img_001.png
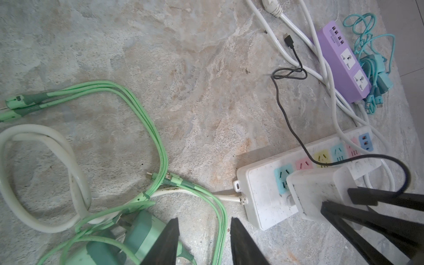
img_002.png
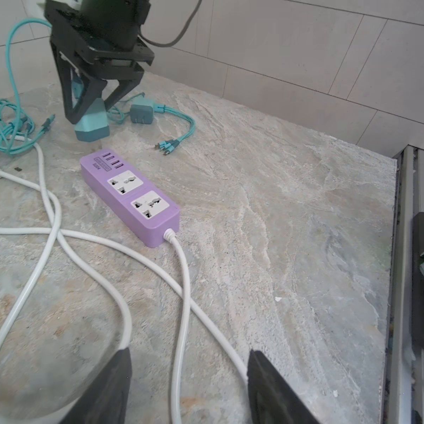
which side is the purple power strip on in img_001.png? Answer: right
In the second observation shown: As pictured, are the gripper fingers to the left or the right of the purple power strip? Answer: right
